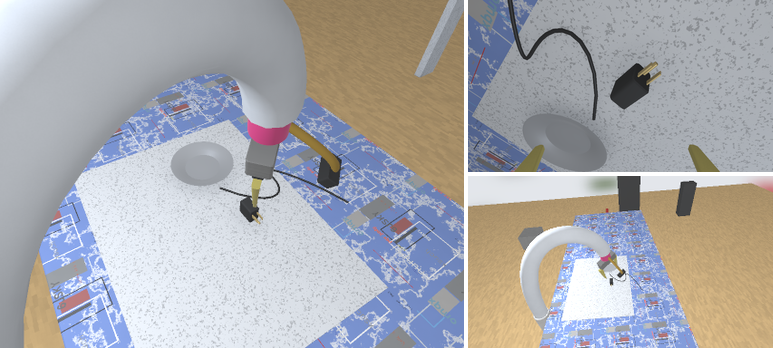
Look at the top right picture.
From fingertips to the plate near (x=565, y=142), what's the distance? Answer in cm. Just the number.
Answer:
23.0
From fingertips to the plug near (x=633, y=84), what's the distance? Answer in cm. Just the number.
Answer:
7.5
